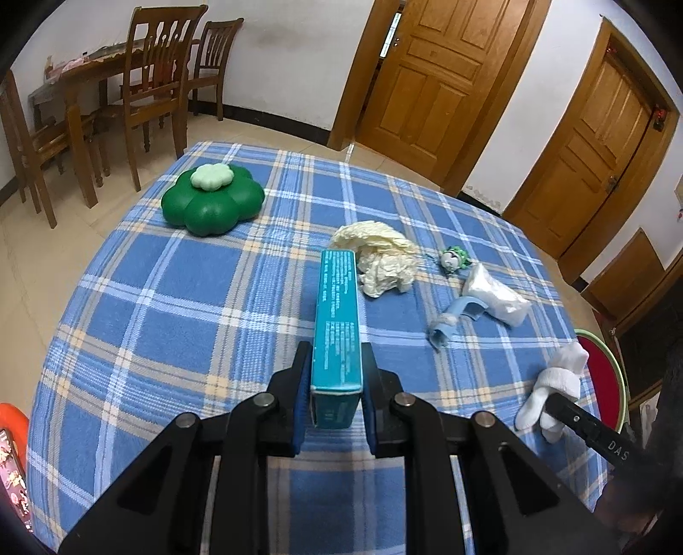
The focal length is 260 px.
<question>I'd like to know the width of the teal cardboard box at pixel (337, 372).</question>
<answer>Somewhere near 1.8 centimeters.</answer>
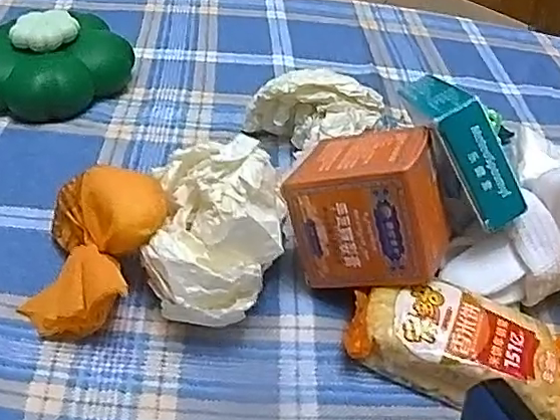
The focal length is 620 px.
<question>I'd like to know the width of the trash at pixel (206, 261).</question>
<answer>Somewhere near 4.0 centimeters.</answer>
